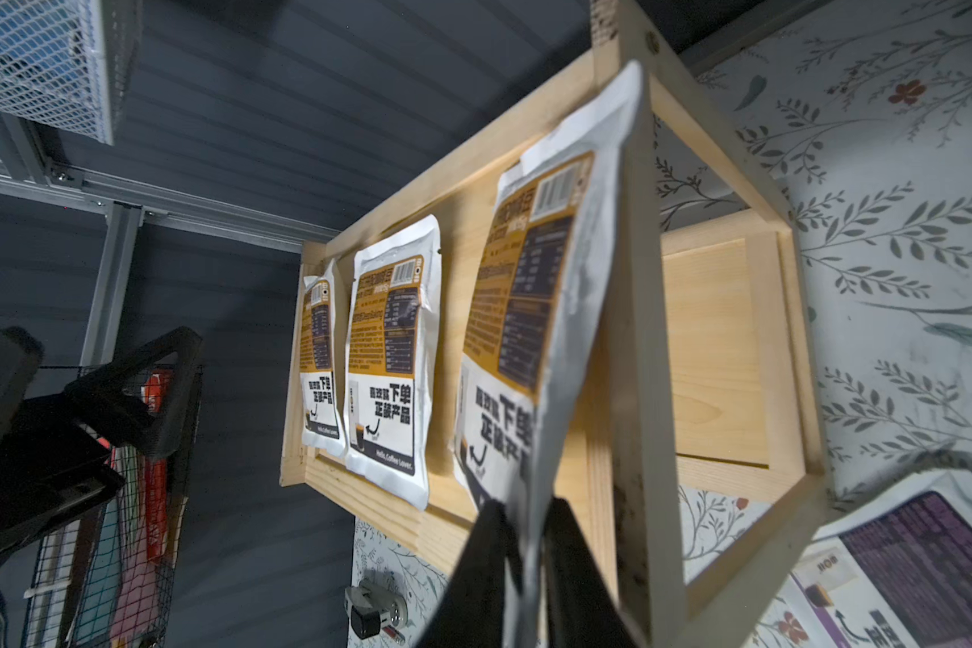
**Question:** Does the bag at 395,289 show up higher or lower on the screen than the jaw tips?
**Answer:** Higher.

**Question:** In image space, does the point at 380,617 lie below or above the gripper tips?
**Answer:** Below.

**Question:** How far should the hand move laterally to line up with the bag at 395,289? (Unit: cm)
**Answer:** Left by 6.9 centimetres.

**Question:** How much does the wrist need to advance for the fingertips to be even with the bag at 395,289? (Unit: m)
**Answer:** Approx. 0.113 metres.

